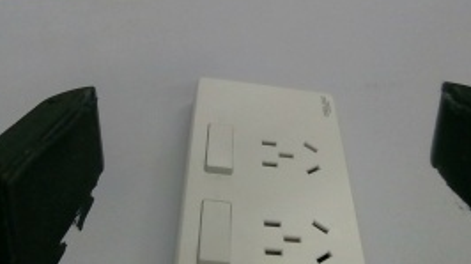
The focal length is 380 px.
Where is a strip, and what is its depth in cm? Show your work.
Location: (268, 206)
Edge pixels: (185, 185), (349, 185)
Span in the image = 349 - 185 = 164 px
Physical span ~ 8.5 cm
Depth = focal length * physical span / span in the image = 380 * 8.5 / 164 = 19.7 cm
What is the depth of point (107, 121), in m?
0.227
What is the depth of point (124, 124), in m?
0.228
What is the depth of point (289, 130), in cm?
21.5
